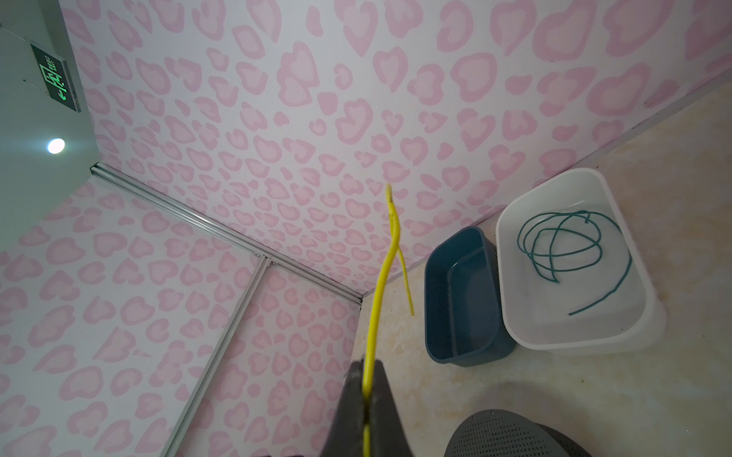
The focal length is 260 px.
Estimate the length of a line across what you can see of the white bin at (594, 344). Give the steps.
Actual span ≈ 24.6 cm
Edge pixels: (528, 191), (601, 353)
Span in the image = √((601 - 528)² + (353 - 191)²) = 178 px
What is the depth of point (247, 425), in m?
0.718
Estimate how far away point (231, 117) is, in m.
0.589
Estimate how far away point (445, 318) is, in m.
0.546
